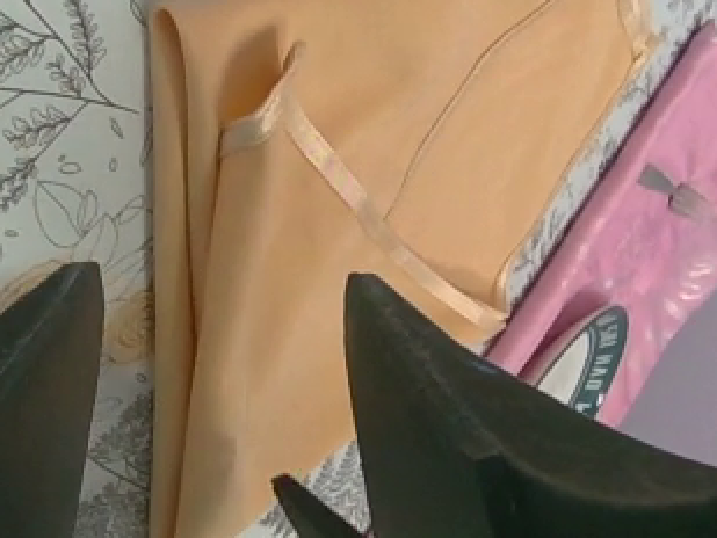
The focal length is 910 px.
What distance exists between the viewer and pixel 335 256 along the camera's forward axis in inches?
13.46

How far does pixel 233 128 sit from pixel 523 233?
28.6 cm

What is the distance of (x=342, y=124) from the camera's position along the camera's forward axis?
304mm

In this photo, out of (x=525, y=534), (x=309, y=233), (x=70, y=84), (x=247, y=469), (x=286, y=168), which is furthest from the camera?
(x=247, y=469)

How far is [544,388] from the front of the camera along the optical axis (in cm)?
64.3

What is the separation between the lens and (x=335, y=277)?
13.78 inches

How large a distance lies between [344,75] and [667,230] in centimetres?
50.6

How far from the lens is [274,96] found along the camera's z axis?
237 millimetres

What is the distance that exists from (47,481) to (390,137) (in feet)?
0.808

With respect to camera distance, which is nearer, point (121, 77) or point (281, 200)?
point (121, 77)

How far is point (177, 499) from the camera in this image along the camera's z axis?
320 mm

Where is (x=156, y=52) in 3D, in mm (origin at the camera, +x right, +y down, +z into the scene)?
(-50, -54, 218)

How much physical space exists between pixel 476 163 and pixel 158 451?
190 mm

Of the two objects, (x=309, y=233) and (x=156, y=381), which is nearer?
(x=156, y=381)

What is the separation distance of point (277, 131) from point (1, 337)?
0.521 feet

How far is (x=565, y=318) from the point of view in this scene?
0.593m

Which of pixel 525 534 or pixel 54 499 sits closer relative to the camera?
pixel 525 534

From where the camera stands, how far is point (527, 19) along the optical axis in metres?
0.365

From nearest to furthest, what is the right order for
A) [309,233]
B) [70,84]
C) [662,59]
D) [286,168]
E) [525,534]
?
[525,534], [70,84], [286,168], [309,233], [662,59]

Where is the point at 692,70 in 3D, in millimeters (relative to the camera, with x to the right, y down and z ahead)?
(196, -119, 561)

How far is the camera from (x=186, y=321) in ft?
0.926

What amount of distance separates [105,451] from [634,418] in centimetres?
71.9

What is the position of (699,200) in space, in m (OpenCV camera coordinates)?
(0.258, -0.055, 0.737)
